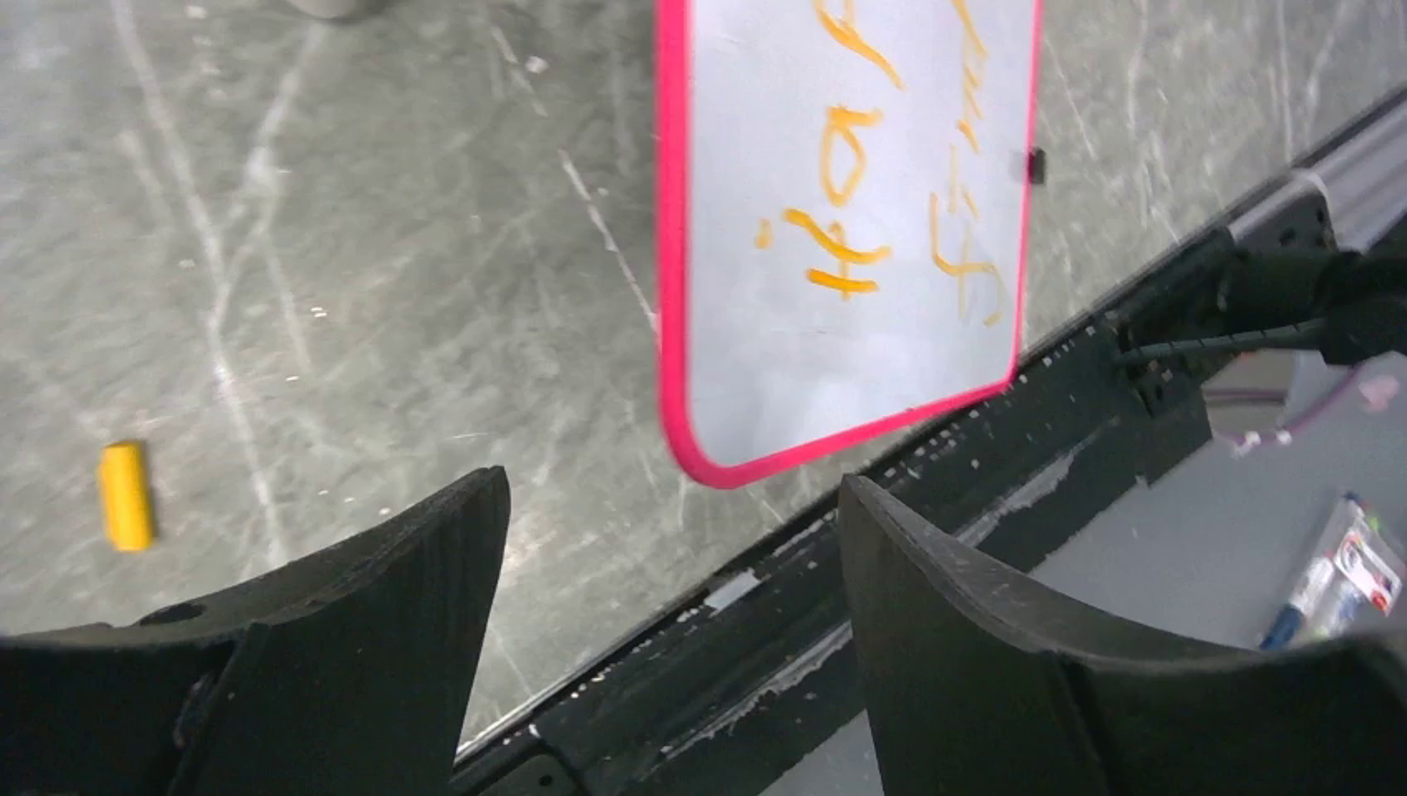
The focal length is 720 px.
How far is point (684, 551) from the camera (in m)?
0.369
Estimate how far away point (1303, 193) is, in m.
0.489
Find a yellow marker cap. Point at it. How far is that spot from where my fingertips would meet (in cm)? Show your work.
Where the fingertips would meet: pixel (672, 486), depth ≈ 14.9 cm
Yellow marker cap: pixel (125, 490), depth ≈ 27.6 cm
Ahead = object depth − fingertip depth = 27.6 − 14.9 = 12.7 cm
Right of the fingertips ≈ -21.8 cm
Down from the fingertips ≈ 1.7 cm
Distance = √(ahead² + right² + down²) = √(12.7² + (-21.8)² + 1.7²) = 25.3 cm
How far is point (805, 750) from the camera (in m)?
0.404
